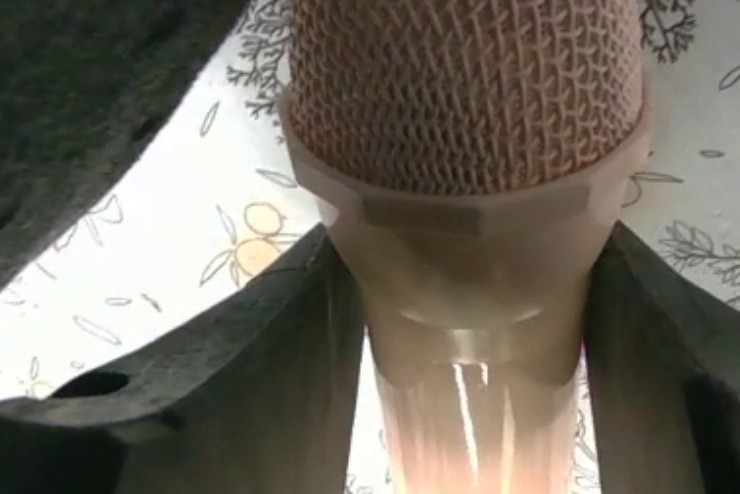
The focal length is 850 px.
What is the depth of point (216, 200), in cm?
17.0
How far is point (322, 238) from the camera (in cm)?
12.7
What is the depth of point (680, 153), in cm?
14.0
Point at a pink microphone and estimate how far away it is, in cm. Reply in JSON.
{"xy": [466, 106], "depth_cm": 10.1}
